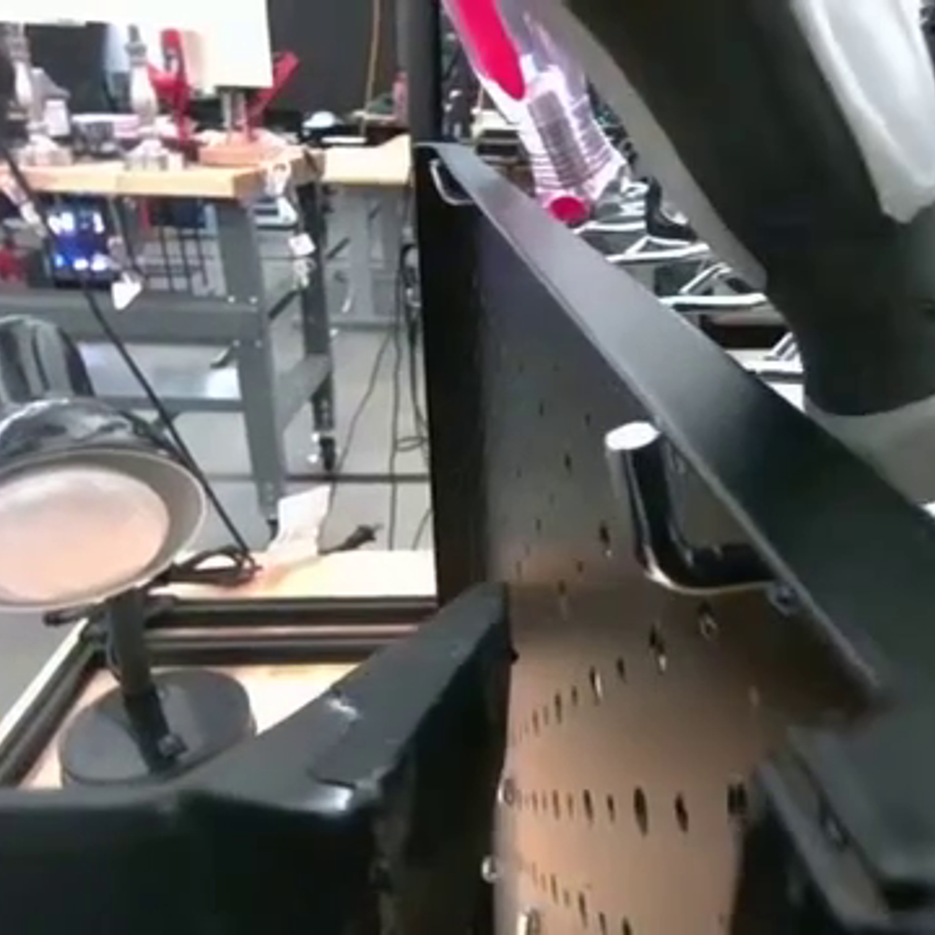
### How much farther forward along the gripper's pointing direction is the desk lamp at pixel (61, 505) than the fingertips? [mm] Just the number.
290

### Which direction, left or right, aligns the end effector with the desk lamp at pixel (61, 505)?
left

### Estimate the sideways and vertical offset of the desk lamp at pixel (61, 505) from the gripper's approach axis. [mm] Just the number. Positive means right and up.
[-278, -102]

